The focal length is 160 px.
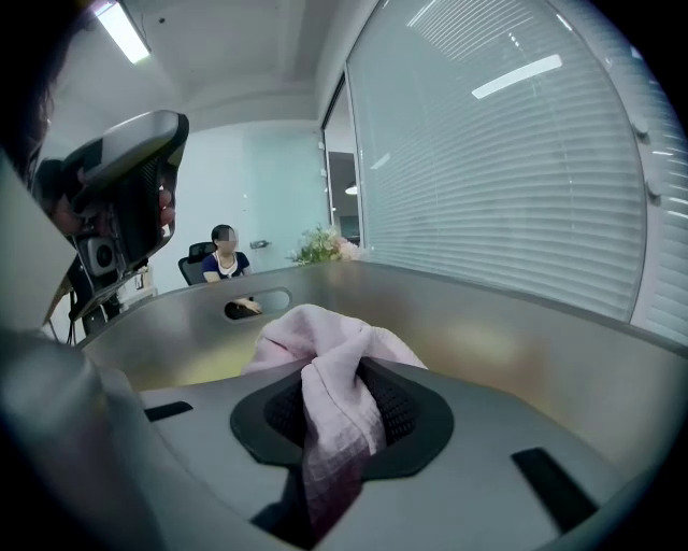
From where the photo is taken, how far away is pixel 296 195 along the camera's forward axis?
1.720 m

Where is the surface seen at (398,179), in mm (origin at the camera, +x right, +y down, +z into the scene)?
(234, -411, 617)

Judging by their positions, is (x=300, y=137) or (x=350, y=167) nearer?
(x=300, y=137)

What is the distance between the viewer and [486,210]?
31.4cm

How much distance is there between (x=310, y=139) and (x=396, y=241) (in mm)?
1838

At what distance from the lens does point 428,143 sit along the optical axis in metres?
0.423

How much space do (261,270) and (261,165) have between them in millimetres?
1231

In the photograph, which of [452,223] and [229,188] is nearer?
[452,223]

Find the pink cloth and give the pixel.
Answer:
(324,432)

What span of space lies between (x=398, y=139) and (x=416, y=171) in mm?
197

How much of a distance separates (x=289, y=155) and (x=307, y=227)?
0.896 meters

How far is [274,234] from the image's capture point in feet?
5.744

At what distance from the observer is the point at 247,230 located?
1.657m

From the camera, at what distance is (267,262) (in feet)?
5.872

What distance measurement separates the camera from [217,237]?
1.125m

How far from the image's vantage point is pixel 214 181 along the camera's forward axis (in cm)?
141.3

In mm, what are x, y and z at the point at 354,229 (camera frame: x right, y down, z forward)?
(171, -736, 2580)
